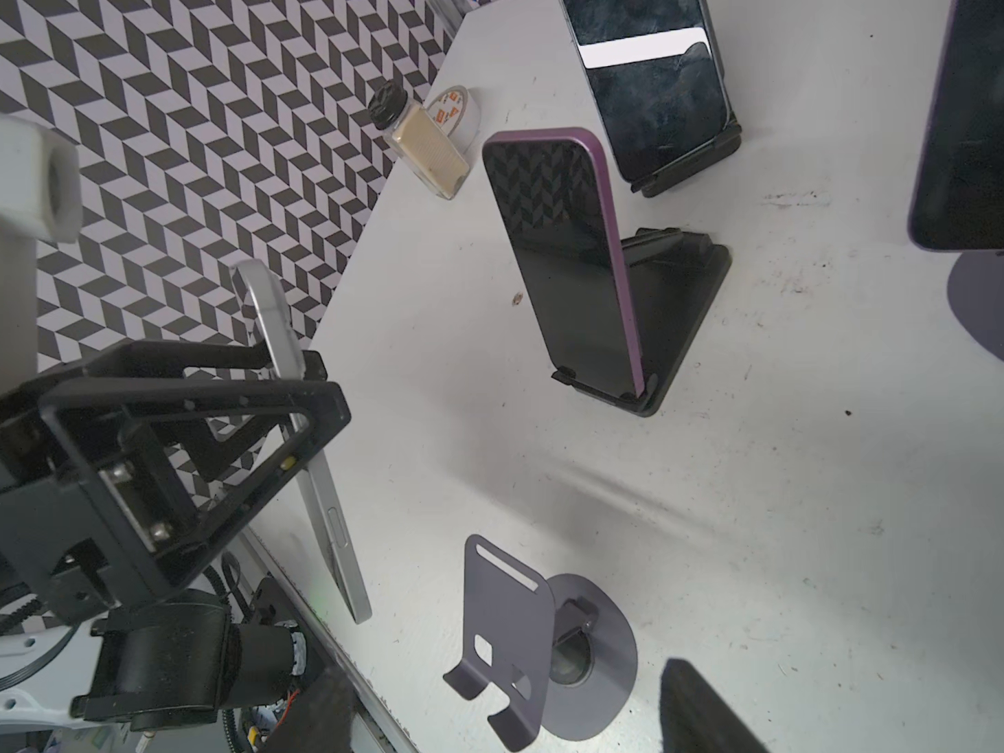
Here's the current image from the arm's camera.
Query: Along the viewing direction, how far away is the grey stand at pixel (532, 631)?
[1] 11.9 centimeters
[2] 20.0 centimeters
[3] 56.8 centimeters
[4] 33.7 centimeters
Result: 2
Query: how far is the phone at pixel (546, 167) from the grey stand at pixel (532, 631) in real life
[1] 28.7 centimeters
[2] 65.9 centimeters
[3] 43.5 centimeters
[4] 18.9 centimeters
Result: 4
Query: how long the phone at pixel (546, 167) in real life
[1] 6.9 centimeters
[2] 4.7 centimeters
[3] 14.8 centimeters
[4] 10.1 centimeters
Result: 3
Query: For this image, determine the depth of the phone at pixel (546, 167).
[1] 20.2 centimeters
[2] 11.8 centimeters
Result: 1
